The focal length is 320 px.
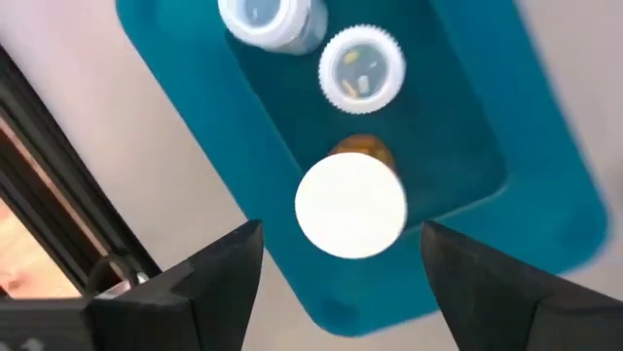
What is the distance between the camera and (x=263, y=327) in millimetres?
248

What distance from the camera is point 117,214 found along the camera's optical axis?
0.24 meters

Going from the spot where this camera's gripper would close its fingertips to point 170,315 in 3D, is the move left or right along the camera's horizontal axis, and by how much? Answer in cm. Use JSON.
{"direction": "left", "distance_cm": 3.4}

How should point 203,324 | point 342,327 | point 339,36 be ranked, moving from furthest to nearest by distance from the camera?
point 342,327 → point 339,36 → point 203,324

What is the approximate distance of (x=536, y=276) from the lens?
0.218ft

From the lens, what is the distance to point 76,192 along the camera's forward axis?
0.23m

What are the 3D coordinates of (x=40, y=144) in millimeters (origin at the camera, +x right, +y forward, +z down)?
(-195, 221, -24)

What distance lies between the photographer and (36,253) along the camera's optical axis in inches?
10.13

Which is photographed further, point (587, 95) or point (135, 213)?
point (135, 213)

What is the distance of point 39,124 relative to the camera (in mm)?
219

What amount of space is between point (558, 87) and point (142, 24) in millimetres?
199

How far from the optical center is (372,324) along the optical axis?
14.4 cm

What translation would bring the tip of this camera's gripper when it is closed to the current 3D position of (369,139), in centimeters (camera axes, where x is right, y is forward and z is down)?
(1.9, 5.5, -3.9)

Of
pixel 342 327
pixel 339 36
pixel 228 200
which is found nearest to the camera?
pixel 339 36

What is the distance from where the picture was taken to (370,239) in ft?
0.38

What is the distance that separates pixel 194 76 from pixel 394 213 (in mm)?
114

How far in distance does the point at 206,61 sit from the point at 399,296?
15.4 centimetres

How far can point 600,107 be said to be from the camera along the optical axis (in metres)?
0.16

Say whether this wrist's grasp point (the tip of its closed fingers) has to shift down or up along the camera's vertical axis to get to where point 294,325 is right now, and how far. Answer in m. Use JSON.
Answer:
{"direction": "down", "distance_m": 0.094}

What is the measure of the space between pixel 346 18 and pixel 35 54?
21.1 cm

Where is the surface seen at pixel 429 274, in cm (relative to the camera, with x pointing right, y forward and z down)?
(3.6, 9.9, 3.0)

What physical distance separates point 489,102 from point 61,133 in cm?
28.1

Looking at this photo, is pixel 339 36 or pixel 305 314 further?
pixel 305 314

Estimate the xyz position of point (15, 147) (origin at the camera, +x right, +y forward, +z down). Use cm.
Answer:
(-21.8, 22.7, -2.2)

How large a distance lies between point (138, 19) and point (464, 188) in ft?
0.60

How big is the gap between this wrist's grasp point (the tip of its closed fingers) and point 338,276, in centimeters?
6.9

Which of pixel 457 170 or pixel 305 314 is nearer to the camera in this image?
pixel 457 170
